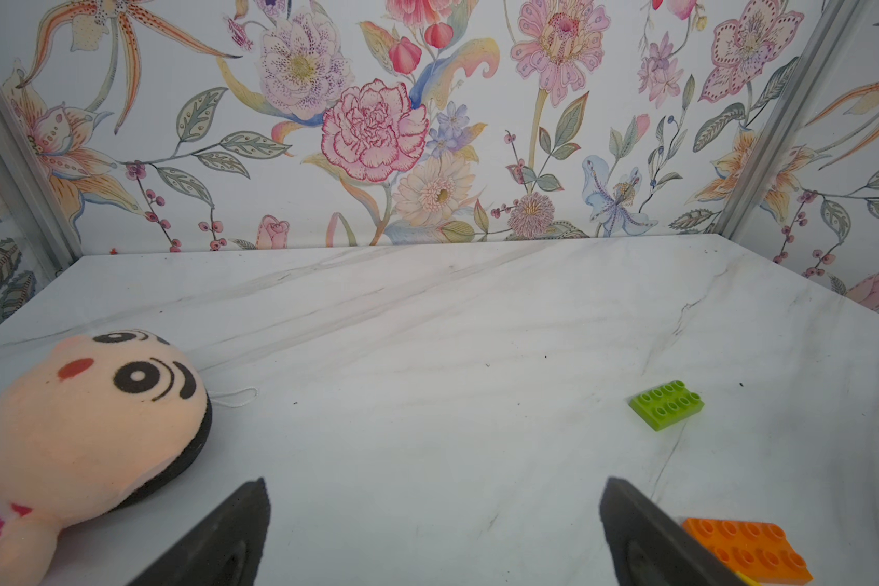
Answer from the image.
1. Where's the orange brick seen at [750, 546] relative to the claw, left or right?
right
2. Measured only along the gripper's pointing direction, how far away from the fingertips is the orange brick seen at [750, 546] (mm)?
74
